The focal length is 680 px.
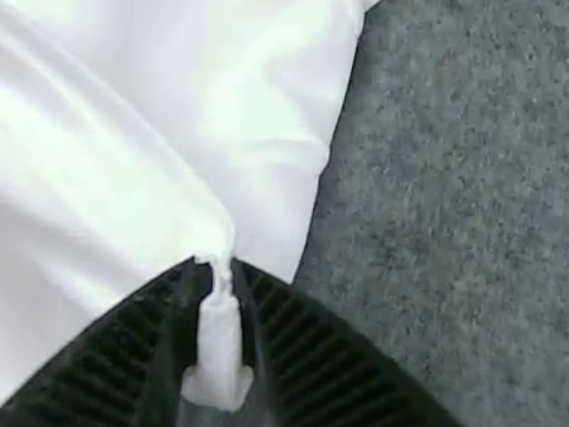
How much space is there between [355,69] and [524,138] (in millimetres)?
78

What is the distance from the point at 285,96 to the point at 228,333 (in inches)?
4.15

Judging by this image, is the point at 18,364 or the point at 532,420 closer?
the point at 18,364

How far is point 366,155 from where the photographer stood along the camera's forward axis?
0.237 meters

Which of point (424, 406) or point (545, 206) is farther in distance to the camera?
point (545, 206)

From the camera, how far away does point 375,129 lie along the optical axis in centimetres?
24.0

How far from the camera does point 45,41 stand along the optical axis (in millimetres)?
169

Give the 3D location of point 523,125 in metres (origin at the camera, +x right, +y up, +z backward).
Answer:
(0.094, 0.035, -0.270)

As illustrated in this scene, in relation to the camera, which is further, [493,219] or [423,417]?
[493,219]

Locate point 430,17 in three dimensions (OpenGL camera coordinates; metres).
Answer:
(0.056, 0.075, -0.258)

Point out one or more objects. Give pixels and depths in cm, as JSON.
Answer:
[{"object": "white shirt", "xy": [68, 84], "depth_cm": 16.9}]

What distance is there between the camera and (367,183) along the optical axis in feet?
0.772

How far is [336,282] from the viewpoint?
0.225 meters

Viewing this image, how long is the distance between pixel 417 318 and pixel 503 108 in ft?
0.303

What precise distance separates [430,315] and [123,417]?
163mm

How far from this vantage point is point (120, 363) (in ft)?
0.335

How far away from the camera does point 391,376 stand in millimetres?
96

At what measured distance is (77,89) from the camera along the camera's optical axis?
17.0 cm
